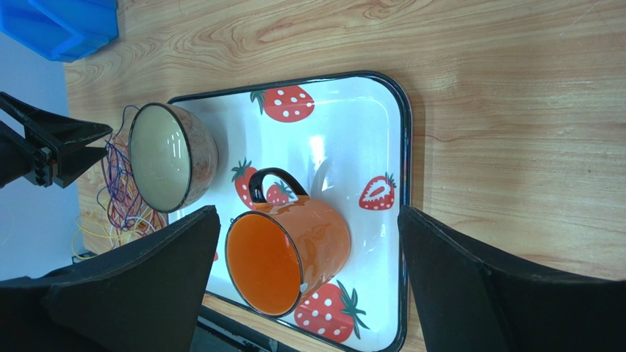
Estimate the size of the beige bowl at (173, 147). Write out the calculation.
True span ≈ 12.4 cm
Edge pixels: (151, 103), (191, 202)
Span in the image = sqrt((191 - 151)^2 + (202 - 103)^2) = 107 px
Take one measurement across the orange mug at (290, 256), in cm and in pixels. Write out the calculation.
True span ≈ 9.1 cm
Edge pixels: (239, 216), (324, 283)
Span in the image = sqrt((324 - 239)^2 + (283 - 216)^2) = 108 px
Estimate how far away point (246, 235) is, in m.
0.292
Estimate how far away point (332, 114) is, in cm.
30.2
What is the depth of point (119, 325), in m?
0.072
